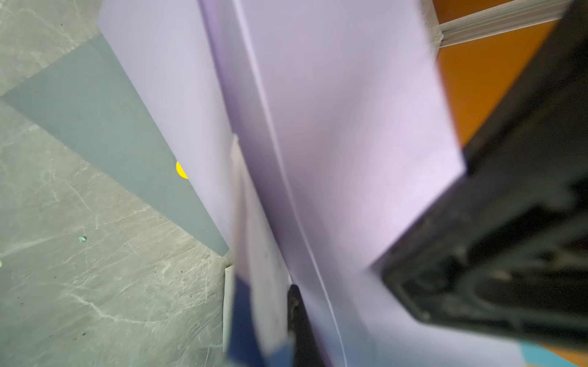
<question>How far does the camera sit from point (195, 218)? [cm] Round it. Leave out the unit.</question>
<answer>24</answer>
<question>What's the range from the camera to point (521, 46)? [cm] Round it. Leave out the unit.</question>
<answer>47</answer>
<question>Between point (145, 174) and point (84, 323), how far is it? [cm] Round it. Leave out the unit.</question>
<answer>14</answer>
